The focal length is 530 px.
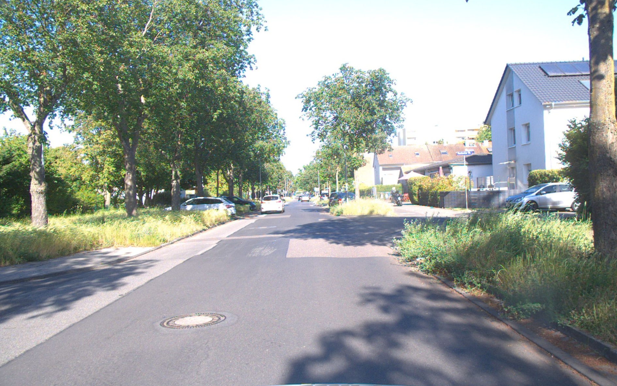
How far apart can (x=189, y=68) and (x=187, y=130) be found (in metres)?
11.1

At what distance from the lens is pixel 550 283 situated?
6.41 metres

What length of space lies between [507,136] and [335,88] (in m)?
16.6

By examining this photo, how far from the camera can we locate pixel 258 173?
244 ft

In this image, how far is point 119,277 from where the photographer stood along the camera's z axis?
1050 centimetres

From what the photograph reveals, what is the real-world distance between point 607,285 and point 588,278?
317mm

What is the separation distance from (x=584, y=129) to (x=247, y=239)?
38.1 ft

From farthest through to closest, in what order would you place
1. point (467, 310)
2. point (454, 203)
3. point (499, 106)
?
point (499, 106) > point (454, 203) > point (467, 310)

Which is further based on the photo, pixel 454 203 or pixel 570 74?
pixel 570 74

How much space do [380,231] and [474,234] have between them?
10.1 meters

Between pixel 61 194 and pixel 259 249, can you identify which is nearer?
pixel 259 249

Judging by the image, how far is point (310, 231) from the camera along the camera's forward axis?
66.9 ft

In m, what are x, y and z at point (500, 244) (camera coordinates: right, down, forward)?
(2.94, 0.75, 8.01)

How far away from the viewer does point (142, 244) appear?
56.2 ft

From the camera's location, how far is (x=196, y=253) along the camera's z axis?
1450 cm

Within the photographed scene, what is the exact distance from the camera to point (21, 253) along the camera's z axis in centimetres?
1300

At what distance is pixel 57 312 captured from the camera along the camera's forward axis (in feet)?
24.1

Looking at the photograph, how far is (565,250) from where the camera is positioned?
6.95 m

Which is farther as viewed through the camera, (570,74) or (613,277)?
(570,74)

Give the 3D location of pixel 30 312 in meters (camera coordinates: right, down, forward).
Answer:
(-3.91, 1.60, 7.46)

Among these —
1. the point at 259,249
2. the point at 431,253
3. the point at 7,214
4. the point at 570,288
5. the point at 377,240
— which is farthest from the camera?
the point at 7,214

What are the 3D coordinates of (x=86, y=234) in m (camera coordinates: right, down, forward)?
(-6.62, 1.16, 15.80)

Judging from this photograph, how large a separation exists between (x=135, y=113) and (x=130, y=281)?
643 inches
